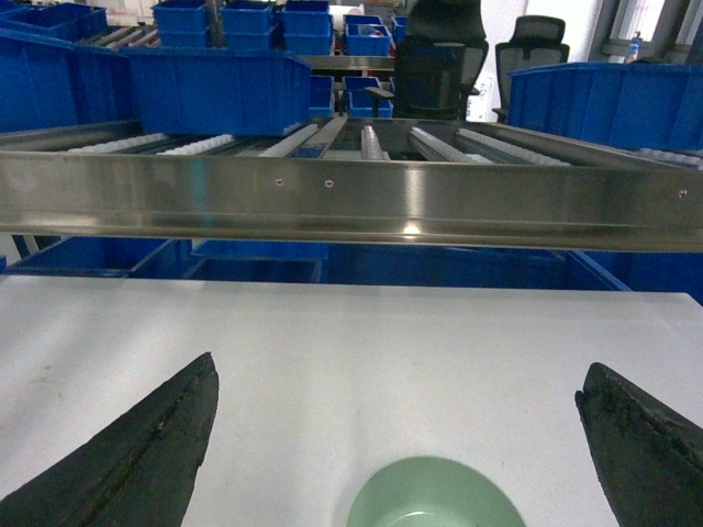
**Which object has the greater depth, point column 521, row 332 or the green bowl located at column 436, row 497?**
point column 521, row 332

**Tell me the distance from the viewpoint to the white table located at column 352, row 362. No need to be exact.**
approximately 0.48 m

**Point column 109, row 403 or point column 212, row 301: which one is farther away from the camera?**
point column 212, row 301

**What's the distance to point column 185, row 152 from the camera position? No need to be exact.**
approximately 0.73 m

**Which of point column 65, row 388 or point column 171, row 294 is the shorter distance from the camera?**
point column 65, row 388

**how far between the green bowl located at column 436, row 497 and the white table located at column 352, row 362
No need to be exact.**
approximately 0.18 m

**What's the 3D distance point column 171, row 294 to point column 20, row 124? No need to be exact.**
approximately 0.49 m

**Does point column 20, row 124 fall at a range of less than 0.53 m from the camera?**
no

